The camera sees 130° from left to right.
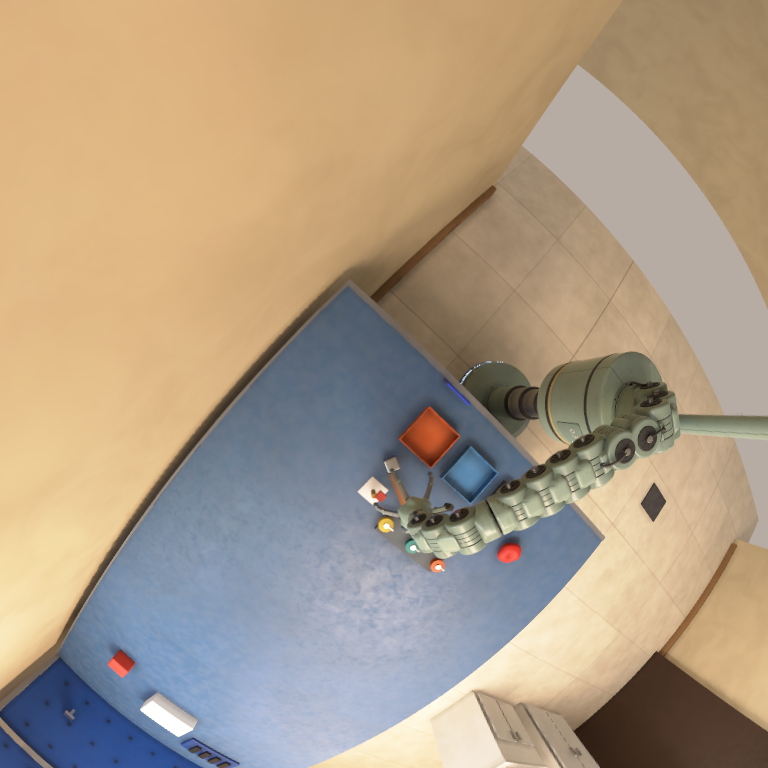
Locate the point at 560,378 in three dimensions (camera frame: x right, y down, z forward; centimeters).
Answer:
(55.5, -1.7, 96.9)

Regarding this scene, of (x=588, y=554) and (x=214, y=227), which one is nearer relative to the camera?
(x=214, y=227)

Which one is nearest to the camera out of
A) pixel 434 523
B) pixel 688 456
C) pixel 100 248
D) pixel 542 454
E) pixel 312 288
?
pixel 100 248

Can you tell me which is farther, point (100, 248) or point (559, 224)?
point (559, 224)

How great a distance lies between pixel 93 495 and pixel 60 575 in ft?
1.652

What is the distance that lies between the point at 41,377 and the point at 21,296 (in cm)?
15.0

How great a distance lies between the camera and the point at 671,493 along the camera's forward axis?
6.893 feet

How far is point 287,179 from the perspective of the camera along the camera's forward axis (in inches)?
18.91

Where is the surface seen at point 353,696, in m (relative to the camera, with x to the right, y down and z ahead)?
(-0.130, 1.329, 1.007)

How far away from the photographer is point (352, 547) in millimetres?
1044

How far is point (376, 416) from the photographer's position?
1.072 metres

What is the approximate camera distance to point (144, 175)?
0.835 ft

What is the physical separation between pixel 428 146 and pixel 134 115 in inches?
31.33

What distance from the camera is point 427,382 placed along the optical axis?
1.091 m

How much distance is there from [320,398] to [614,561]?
265.3 centimetres

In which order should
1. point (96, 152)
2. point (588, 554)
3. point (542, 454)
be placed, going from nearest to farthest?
point (96, 152)
point (588, 554)
point (542, 454)

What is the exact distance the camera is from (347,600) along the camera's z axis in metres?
1.032

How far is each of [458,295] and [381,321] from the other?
42.32 inches

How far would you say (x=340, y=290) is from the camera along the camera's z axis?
107.5 centimetres

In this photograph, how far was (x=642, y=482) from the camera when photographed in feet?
6.793

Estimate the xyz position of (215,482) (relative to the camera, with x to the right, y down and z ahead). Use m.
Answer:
(-0.568, 0.332, 1.015)

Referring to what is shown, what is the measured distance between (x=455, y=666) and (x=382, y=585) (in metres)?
0.561

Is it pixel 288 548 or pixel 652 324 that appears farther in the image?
pixel 652 324
